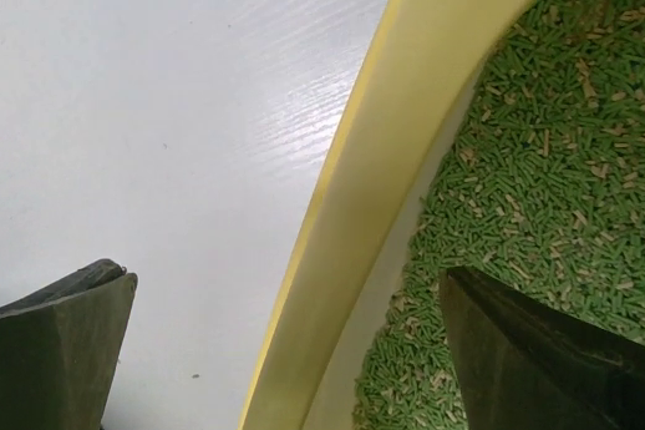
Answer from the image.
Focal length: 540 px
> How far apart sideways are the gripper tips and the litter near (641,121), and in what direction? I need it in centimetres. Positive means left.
-12.3
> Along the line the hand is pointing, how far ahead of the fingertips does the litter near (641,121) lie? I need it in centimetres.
6.0
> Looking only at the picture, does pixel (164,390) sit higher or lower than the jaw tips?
lower
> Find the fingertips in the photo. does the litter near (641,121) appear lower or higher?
higher
